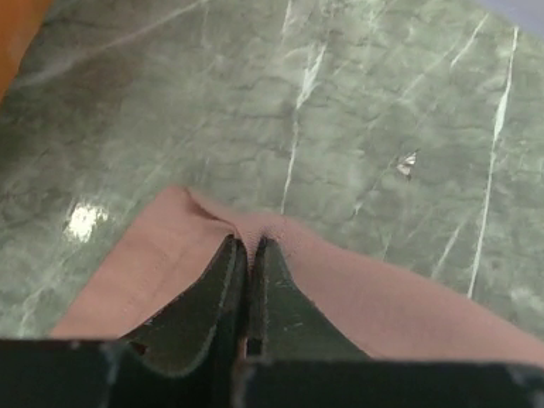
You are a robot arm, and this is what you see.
**Question:** Given 4.6 in, is the spot at pixel (191, 243) nearer the camera than that? (Y/N)
**Answer:** N

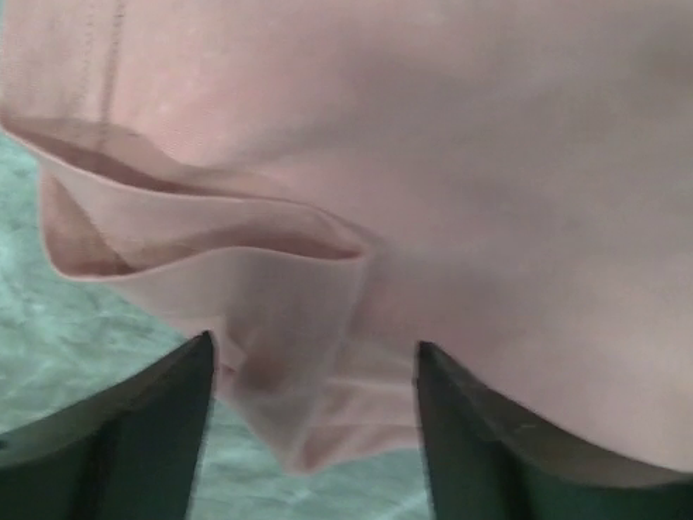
**Question:** Given 10 in, is the spot at pixel (107, 124) nearer the camera than that? (Y/N)
**Answer:** Y

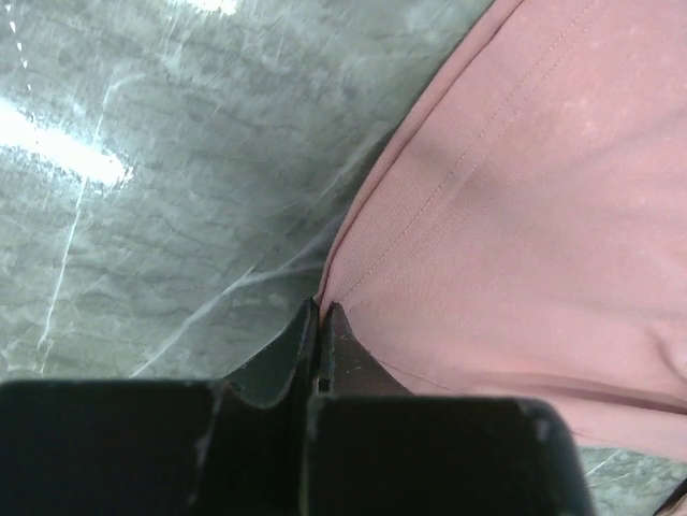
**Question:** Given 5 in, is the spot at pixel (228, 345) nearer the camera than that? (Y/N)
**Answer:** N

